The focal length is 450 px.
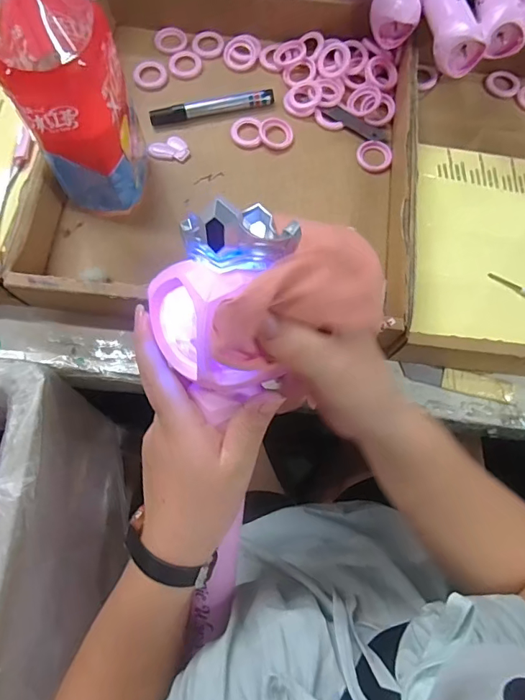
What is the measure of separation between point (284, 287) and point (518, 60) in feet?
1.642

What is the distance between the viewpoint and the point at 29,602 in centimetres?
37.1

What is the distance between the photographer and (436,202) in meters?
0.448

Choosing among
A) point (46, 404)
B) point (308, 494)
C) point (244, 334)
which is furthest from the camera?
point (308, 494)

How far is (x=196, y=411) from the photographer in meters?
0.263

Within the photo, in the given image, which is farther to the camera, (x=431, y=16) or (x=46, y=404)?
(x=431, y=16)

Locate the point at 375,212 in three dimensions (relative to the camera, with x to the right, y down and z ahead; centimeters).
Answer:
(11.7, -14.2, 46.4)

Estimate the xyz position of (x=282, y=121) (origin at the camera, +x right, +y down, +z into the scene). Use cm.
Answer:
(2.2, -24.9, 48.8)

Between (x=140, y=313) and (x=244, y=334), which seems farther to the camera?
(x=140, y=313)

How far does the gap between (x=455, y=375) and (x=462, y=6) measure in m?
0.355

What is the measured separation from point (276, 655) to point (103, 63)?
413mm

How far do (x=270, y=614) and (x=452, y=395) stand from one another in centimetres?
24.8

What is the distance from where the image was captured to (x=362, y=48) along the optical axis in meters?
0.499

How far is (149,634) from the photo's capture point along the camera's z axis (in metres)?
0.273

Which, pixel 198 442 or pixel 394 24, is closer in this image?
pixel 198 442

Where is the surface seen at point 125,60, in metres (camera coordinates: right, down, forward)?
(-0.159, -0.336, 0.521)

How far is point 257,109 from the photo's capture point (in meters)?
0.491

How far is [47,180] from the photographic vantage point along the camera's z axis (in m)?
0.423

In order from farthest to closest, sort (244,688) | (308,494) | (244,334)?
(308,494) → (244,688) → (244,334)

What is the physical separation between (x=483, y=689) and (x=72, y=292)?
372 millimetres

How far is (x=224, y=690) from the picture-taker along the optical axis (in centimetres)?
25.0

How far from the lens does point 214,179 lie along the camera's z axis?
1.555 ft

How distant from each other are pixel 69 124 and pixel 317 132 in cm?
26.3
